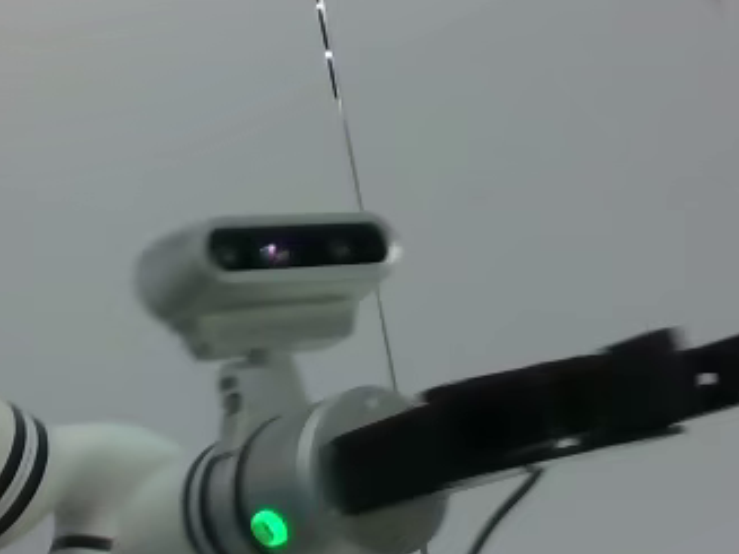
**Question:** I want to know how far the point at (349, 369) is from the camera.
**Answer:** Approx. 82.2 cm

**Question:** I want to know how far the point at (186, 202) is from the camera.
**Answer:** Approx. 81.8 cm

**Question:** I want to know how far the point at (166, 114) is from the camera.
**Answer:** Approx. 82.1 cm

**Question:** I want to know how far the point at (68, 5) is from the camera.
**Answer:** Approx. 81.9 cm

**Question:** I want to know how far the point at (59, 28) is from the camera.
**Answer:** Approx. 81.7 cm

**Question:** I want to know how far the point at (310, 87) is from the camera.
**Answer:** Approx. 83.3 cm

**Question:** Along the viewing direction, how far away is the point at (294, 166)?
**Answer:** Approx. 82.8 cm

